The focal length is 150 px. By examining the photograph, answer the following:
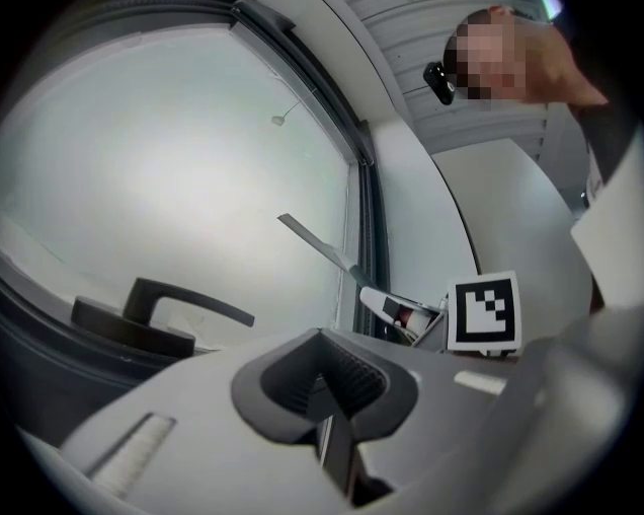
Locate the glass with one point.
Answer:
[161, 169]

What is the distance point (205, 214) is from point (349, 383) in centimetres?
22.6

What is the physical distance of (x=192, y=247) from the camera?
0.484 feet

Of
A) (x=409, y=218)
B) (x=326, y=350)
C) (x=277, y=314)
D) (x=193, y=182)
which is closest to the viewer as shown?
(x=326, y=350)

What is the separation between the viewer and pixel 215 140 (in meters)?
0.173

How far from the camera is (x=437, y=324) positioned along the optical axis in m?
0.107

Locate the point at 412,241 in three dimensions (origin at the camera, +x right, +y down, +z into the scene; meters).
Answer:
(0.276, -0.048, 0.427)

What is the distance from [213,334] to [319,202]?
358mm

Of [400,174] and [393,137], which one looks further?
[393,137]

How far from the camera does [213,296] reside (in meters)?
0.158

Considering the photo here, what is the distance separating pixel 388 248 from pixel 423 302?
193 millimetres

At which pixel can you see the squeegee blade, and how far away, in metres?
(314, 242), 0.287 metres

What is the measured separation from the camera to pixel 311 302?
305 millimetres

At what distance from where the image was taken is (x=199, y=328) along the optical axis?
0.137 meters

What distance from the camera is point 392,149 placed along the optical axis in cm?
65.0

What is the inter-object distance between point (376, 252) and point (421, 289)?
163 millimetres

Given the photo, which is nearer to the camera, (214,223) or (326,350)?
(326,350)

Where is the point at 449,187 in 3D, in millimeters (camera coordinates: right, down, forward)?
(435, -240, 408)

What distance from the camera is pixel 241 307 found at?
187 millimetres
